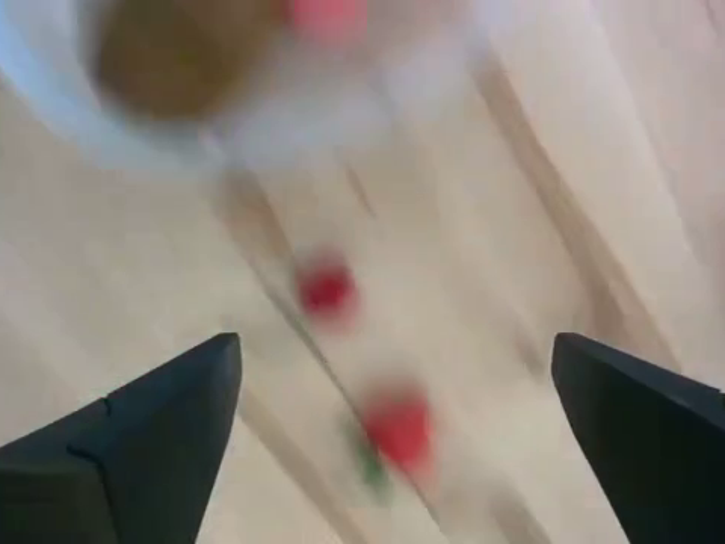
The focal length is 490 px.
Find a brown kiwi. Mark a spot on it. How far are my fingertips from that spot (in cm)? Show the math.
Where the fingertips would meet: pixel (412, 356), depth ≈ 10.9 cm
Brown kiwi: pixel (180, 46), depth ≈ 17.8 cm
Forward = object depth − fingertip depth = 17.8 − 10.9 = 6.9 cm
Right of the fingertips ≈ -7.8 cm
Down from the fingertips ≈ -10.1 cm
Distance = √(forward² + right² + down²) = √(6.9² + (-7.8)² + (-10.1)²) = 14.5 cm
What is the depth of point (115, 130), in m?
0.172
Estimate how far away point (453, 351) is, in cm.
22.7
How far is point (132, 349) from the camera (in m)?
0.209
